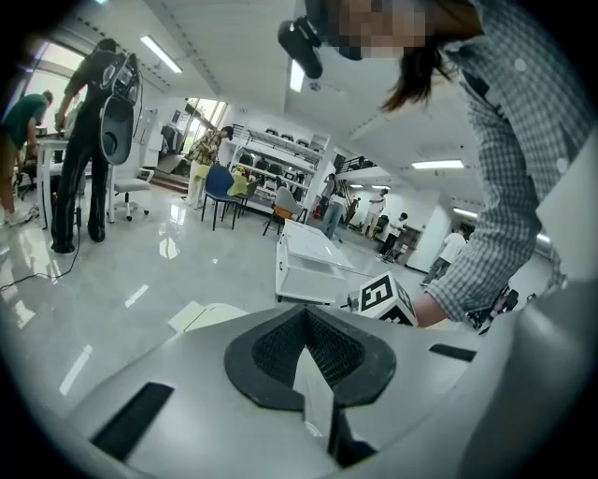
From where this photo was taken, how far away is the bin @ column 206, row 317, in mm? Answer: 330 millimetres.
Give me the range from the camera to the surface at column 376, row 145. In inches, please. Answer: 124.3 inches.
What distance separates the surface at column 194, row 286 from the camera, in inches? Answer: 31.3 inches.
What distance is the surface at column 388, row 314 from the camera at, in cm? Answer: 15.0 centimetres.
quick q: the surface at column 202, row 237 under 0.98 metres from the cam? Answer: No.
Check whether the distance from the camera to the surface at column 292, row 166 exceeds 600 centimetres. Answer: No.
